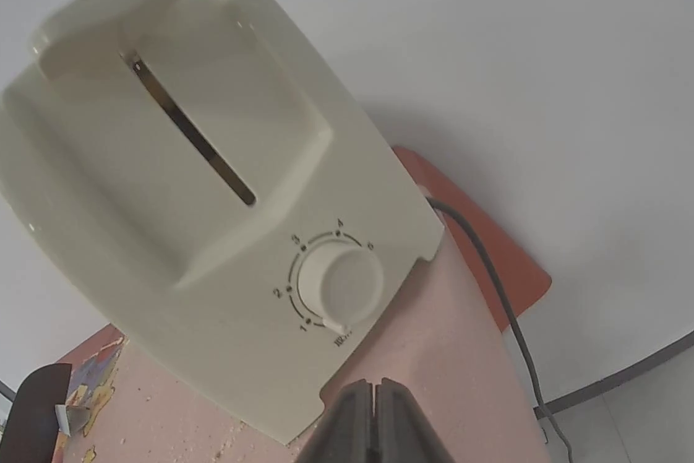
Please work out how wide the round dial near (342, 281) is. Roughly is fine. Roughly 0.03 meters.
